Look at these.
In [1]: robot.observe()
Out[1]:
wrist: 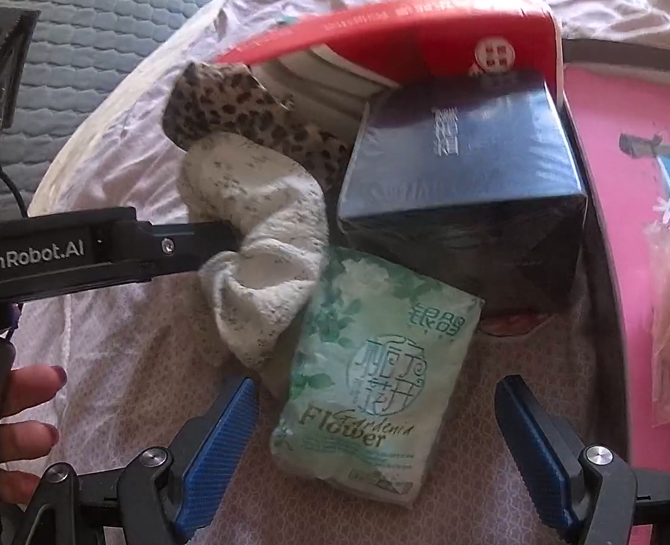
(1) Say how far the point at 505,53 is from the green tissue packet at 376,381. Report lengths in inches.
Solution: 5.2 in
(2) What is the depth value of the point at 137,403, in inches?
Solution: 6.8 in
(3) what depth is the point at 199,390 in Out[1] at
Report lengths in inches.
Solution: 6.5 in
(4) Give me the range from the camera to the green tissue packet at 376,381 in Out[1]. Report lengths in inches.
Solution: 4.0 in
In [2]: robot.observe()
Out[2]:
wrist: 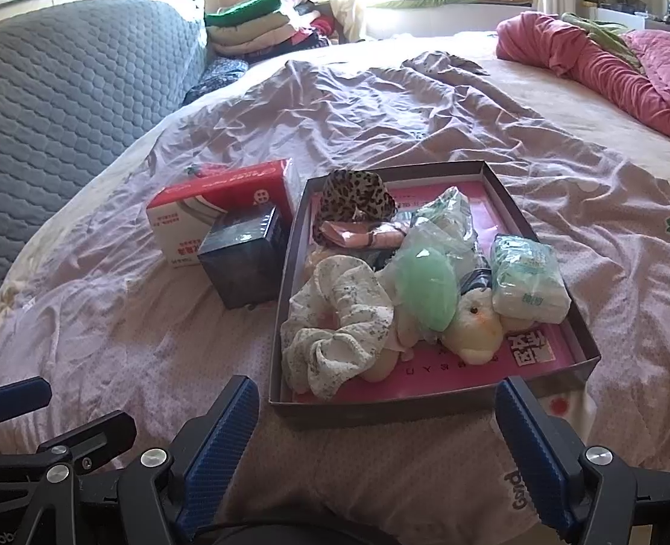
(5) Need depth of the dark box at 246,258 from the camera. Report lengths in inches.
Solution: 13.1 in
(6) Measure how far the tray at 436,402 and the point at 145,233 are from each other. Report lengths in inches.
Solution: 18.6 in
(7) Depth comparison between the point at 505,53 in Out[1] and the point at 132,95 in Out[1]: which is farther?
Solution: the point at 132,95 in Out[1]
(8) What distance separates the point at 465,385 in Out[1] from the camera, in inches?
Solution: 5.1 in
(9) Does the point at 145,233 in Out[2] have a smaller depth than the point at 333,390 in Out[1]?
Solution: no
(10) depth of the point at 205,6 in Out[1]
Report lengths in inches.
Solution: 27.0 in
